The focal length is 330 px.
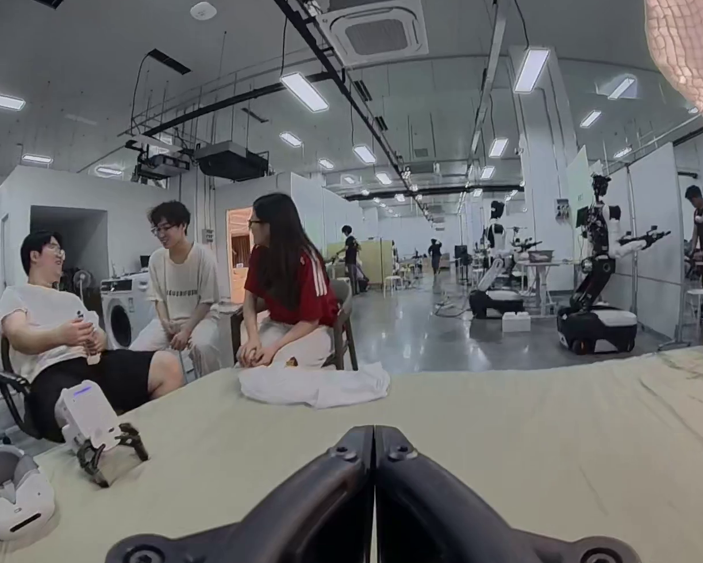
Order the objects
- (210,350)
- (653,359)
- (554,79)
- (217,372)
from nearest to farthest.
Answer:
(653,359) → (217,372) → (210,350) → (554,79)

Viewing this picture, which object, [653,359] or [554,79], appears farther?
[554,79]

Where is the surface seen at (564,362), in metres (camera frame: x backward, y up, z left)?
(-2.112, -0.624, -1.641)

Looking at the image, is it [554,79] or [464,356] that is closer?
[464,356]

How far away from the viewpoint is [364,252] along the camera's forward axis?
729.0cm

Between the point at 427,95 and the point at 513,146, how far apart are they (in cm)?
218.7

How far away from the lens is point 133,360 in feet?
3.433

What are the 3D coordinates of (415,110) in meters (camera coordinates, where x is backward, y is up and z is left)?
(-6.727, 3.946, -1.423)

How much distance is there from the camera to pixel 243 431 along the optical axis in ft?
2.295

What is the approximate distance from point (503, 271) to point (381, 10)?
3.370m

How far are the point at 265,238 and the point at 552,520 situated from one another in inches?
55.45

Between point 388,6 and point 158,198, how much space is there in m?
6.547

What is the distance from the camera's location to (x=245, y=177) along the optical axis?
7166mm

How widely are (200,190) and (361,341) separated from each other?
5.850m

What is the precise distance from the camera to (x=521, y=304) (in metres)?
3.571

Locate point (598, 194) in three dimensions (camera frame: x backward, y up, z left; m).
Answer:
(-2.186, 0.758, -2.087)

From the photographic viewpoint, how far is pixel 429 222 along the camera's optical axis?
7.165 meters

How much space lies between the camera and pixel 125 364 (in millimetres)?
1026

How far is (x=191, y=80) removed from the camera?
551.1 centimetres

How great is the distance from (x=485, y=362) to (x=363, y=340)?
148.3 centimetres

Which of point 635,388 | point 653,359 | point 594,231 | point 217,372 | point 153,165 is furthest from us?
point 153,165

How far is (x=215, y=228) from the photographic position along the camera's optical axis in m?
7.555

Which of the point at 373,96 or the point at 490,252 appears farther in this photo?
the point at 373,96
